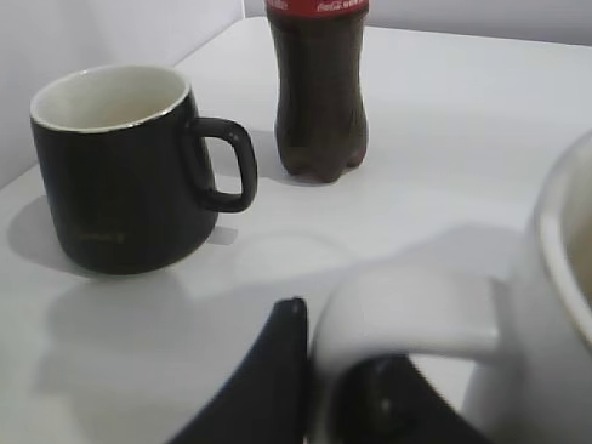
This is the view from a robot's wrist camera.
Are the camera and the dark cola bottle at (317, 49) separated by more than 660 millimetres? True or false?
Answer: False
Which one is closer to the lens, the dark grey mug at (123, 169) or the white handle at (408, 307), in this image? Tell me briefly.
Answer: The white handle, by the look of it.
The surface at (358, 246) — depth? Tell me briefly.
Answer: Roughly 340 millimetres.
